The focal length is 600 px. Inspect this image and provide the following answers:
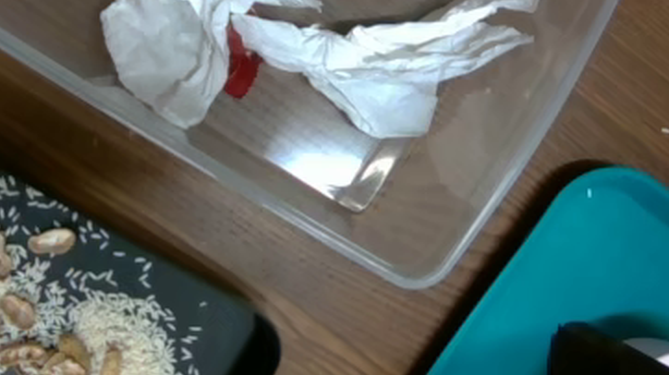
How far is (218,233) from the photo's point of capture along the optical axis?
0.357m

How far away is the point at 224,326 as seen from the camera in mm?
362

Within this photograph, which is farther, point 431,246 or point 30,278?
point 431,246

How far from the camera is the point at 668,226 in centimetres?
42.3

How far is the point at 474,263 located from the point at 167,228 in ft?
0.634

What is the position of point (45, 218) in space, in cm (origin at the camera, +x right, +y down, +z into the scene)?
(-16.4, 1.8, 32.6)

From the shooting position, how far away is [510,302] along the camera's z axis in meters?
0.406

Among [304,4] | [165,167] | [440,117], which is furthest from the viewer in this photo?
[440,117]

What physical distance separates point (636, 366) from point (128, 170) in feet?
0.992

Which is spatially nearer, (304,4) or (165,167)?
(304,4)

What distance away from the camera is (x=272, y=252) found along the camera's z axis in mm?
367

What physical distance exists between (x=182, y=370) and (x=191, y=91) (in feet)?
0.556

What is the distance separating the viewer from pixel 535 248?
1.319ft

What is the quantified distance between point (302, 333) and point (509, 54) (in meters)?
0.204

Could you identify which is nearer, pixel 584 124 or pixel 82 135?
pixel 82 135

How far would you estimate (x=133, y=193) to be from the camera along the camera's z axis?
342 millimetres

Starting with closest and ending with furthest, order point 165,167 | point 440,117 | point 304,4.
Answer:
point 304,4 < point 165,167 < point 440,117

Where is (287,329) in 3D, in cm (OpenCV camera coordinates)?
(-3.0, 8.7, 37.6)

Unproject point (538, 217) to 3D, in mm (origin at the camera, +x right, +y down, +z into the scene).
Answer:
(128, 18, 403)

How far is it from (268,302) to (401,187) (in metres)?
0.107

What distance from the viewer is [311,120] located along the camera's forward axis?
35.8 cm

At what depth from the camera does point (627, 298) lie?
16.73 inches

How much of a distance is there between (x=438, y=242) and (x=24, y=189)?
248 mm
